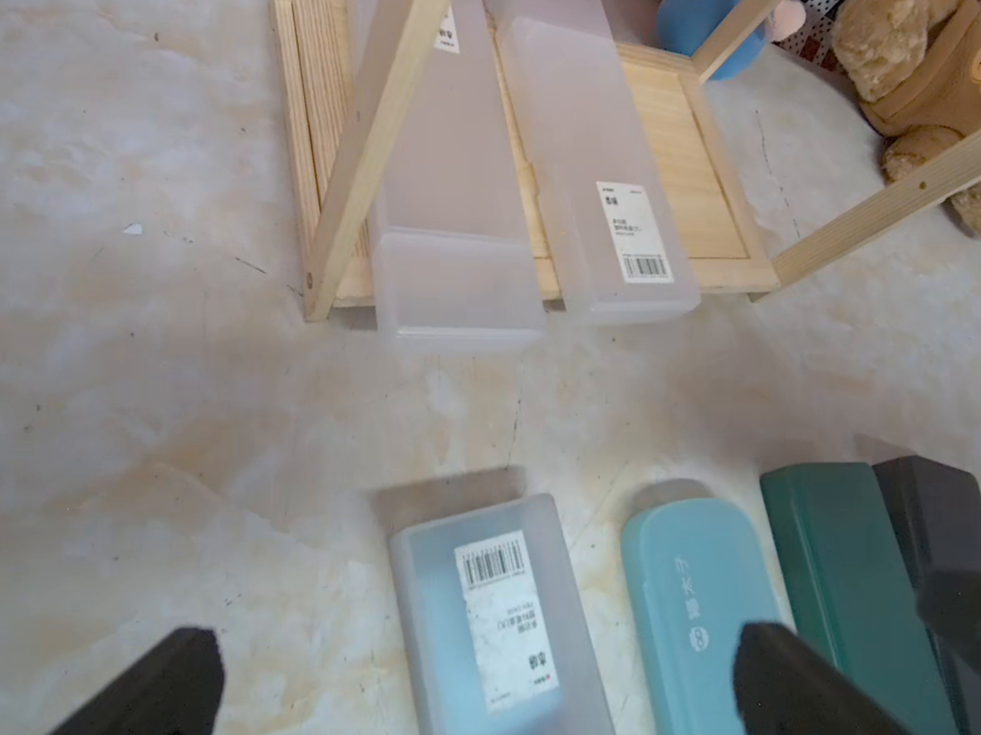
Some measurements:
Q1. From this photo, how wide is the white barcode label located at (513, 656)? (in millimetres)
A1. 30 mm

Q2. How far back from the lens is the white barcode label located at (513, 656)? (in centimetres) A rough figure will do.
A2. Around 22 cm.

